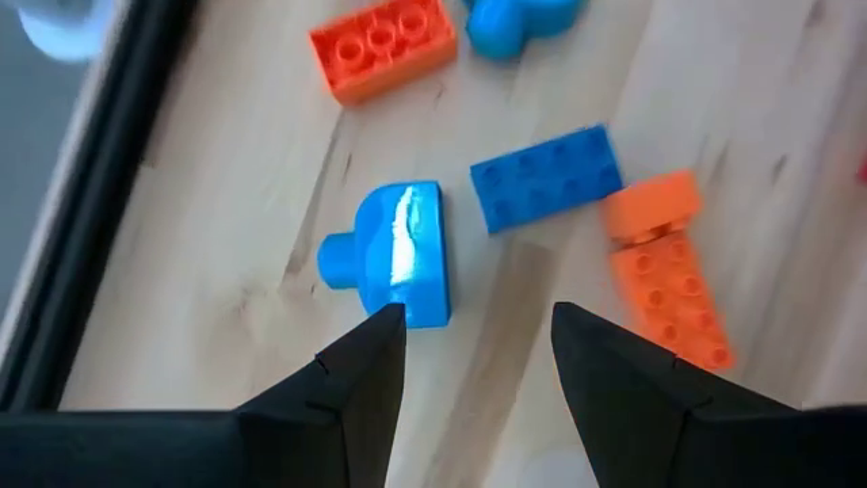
What move in the plane at right angles to the fingers makes the tool tip face the dark blue studded block located at (545,176) head-on?

3.8 cm right, 1.8 cm up

How far ahead of your fingertips is the orange studded block located at (663,271), counting only the way the gripper faces?

About 8.1 cm

Compute the distance between the fingertips and the rounded knob located at (393,258).

About 8.4 cm

Along the approach axis only, how far from the fingertips to the dark blue studded block located at (545,176)?

About 10.0 cm

How far must the arm move sideways so the gripper is aligned with the orange studded block located at (663,271)?

8.9 cm right

